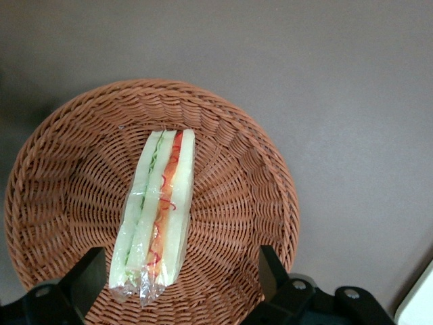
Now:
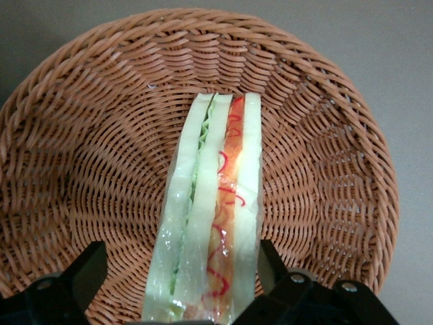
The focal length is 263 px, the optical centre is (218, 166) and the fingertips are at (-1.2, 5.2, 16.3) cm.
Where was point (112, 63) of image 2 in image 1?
[89, 118]
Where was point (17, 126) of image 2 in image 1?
[28, 165]
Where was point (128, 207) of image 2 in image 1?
[111, 215]
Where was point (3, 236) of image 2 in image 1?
[24, 241]
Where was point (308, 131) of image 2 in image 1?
[235, 151]
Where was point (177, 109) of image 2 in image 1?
[140, 142]
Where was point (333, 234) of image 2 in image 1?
[263, 225]
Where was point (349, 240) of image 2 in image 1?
[271, 229]
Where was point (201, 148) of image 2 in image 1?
[150, 173]
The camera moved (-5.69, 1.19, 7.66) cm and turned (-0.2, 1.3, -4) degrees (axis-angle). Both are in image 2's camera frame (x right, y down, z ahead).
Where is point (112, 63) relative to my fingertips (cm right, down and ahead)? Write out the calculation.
Same point in image 1: (89, 118)
Lens distortion: small
Corrected for the turn = (89, 118) rotated by (0.2, -1.3, 4) degrees = (85, 107)
Parallax in y = 107 − 63 = 44 px
Pixels from centre = 107 − 166 = -59 px
Depth = (focal length × move down − pixels from centre × move ahead) ÷ parallax = (263 × 1.19 − (-59) × 7.66) ÷ 44 = (312.97 − (-451.94)) ÷ 44 = 764.91 ÷ 44 = 17.4 cm
Right of the camera = (x − centre x) × depth ÷ focal length = (112 − 218) × 17.4 ÷ 263 = -7.0 cm
Down from the camera = (y − centre y) × depth ÷ focal length = (63 − 166) × 17.4 ÷ 263 = -6.8 cm
Offset = (right, down, depth) − fingertips = (-7.0, -6.8, 17.4) − (-1.2, 5.2, 16.3) = (-5.8, -12.0, 1.1) cm
Between the fingers? no
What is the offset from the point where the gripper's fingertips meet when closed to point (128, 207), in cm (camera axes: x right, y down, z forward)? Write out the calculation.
Same point in image 1: (111, 215)
Lens distortion: small
Corrected for the turn = (111, 215) rotated by (0.2, -1.3, 4) degrees = (101, 207)
Parallax in x = 101 − 128 = -27 px
Pixels from centre = 101 − 218 = -117 px
Depth = (focal length × move right − pixels from centre × move ahead) ÷ parallax = (263 × (-5.69) − (-117) × 7.66) ÷ (-27) = (-1496.47 − (-896.22)) ÷ (-27) = -600.25 ÷ (-27) = 22.2 cm
Right of the camera = (x − centre x) × depth ÷ focal length = (128 − 218) × 22.2 ÷ 263 = -7.6 cm
Down from the camera = (y − centre y) × depth ÷ focal length = (207 − 166) × 22.2 ÷ 263 = 3.5 cm
Offset = (right, down, depth) − fingertips = (-7.6, 3.5, 22.2) − (-1.2, 5.2, 16.3) = (-6.4, -1.7, 5.9) cm
Between the fingers? no
